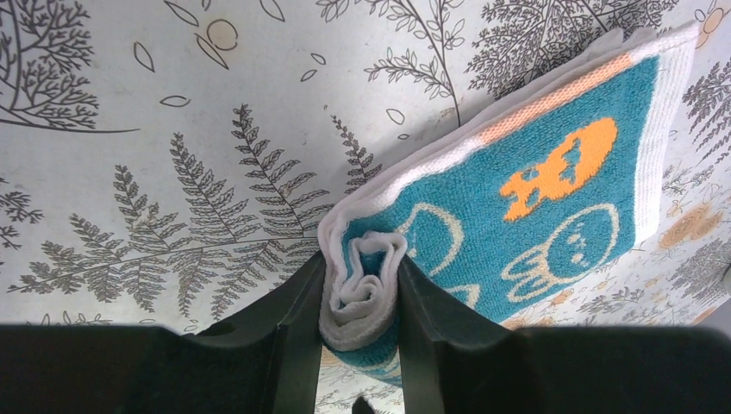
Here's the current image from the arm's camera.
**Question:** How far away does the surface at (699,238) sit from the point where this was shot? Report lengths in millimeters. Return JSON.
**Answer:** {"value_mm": 329}

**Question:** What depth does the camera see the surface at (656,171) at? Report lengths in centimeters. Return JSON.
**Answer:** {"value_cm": 18.1}

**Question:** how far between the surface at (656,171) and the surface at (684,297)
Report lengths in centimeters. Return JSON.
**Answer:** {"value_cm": 37.0}

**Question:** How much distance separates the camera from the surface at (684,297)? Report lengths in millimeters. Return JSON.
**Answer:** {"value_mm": 438}

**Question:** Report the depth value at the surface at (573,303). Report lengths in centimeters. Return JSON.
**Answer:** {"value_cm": 30.2}

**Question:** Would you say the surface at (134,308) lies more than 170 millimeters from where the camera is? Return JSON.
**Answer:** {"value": false}

